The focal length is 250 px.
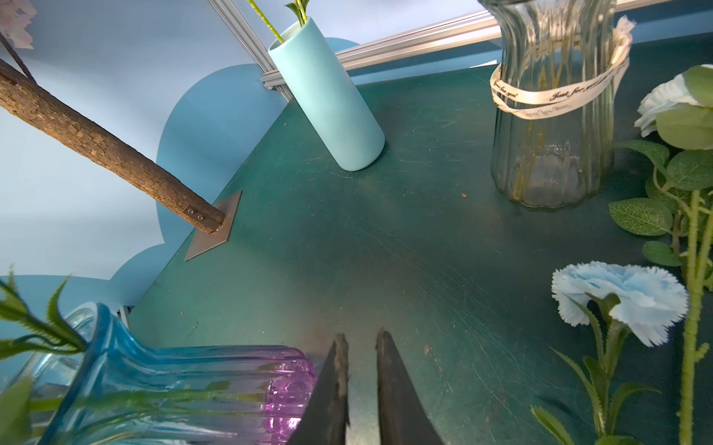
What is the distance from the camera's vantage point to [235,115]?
75.7 cm

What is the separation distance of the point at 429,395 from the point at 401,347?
46 mm

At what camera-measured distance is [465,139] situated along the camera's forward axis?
0.383 meters

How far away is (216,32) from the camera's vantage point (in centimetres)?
69.0

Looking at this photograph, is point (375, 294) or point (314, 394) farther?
point (375, 294)

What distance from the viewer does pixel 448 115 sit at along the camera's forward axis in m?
0.432

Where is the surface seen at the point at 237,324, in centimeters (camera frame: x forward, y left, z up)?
(40.7, 19.4, -17.2)

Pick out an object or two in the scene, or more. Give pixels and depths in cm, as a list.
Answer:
- green tabletop [385, 231]: 36.3 cm

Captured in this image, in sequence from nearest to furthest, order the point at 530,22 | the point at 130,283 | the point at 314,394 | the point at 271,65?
the point at 314,394, the point at 530,22, the point at 130,283, the point at 271,65

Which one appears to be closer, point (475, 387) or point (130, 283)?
point (475, 387)

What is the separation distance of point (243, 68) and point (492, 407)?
0.903 metres

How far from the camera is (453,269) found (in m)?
0.288

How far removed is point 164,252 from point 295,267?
19.54 inches

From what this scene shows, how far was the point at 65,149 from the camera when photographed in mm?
525

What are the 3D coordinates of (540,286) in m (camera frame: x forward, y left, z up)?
(0.240, -0.178, -0.068)

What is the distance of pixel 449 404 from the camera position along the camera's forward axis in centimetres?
22.6

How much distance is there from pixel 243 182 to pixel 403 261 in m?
0.536

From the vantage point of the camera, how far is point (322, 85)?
344mm
